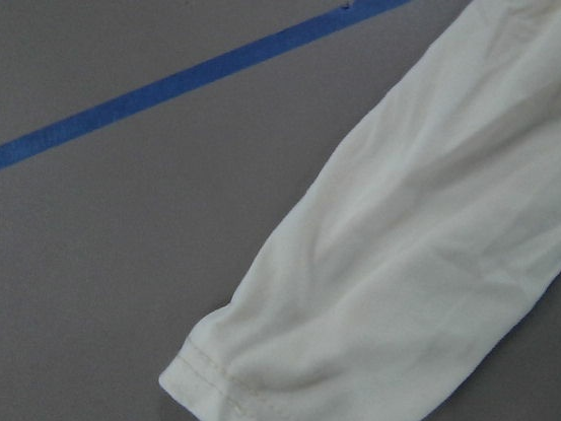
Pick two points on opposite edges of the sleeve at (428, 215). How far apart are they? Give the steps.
Physical span ≈ 9.4 cm
Edge pixels: (341, 142), (533, 303)
Apparent span = √((533 - 341)² + (303 - 142)²) = 251 px
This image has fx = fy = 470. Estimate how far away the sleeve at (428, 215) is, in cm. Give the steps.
Distance = focal length · physical span / apparent span = 470 · 9.4 / 251 = 17.6 cm
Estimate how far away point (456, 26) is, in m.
0.193
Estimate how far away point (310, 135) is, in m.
0.191
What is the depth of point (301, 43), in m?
0.198
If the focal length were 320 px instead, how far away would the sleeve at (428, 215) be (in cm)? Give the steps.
Distance = focal length · physical span / apparent span = 320 · 9.4 / 251 = 12.0 cm
